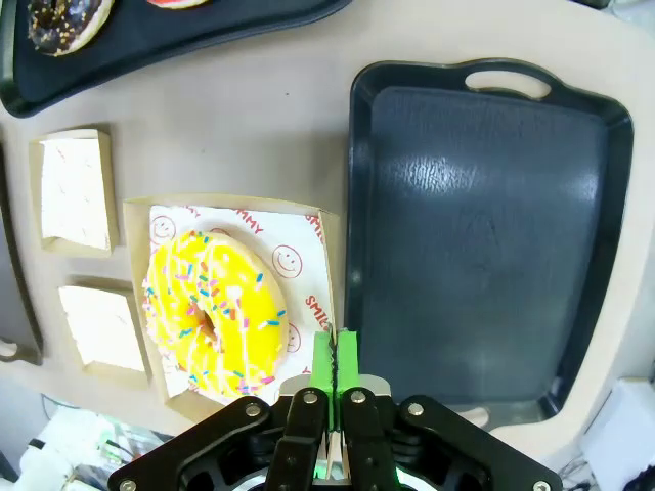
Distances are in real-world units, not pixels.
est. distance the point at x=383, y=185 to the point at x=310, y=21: 0.16 m
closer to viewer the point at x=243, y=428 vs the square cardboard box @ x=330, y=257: the point at x=243, y=428
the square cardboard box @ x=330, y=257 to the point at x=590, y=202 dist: 0.32 m
